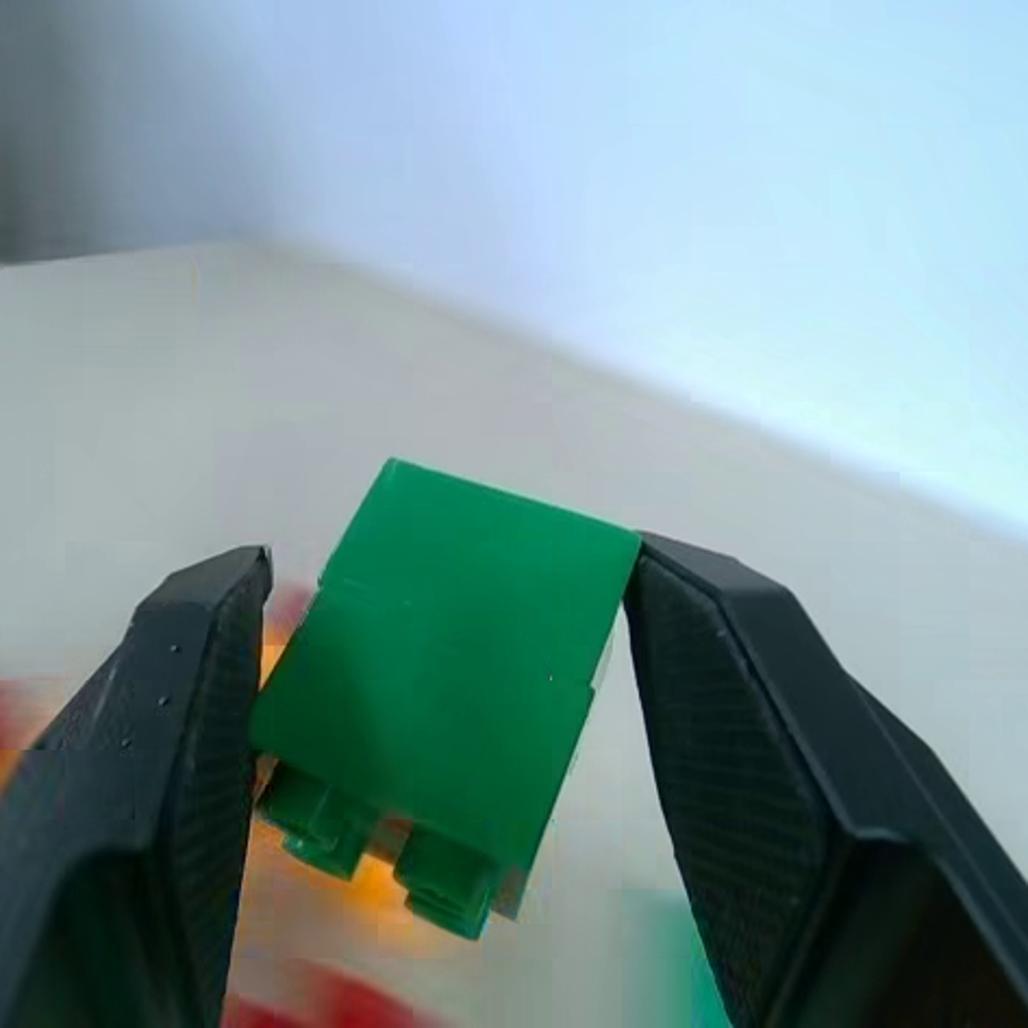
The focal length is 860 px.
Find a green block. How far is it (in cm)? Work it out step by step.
Position in the image: (424, 703)
Edges: (379, 823), (501, 493)
Size in the image = sqrt((501 - 379)**2 + (823 - 493)**2) = 352 px
True size ~ 3.9 cm
Depth = focal length * true size / size in the image = 860 * 3.9 / 352 = 9.5 cm
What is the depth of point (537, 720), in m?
0.087
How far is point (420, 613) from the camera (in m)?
0.093
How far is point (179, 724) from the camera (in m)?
0.064
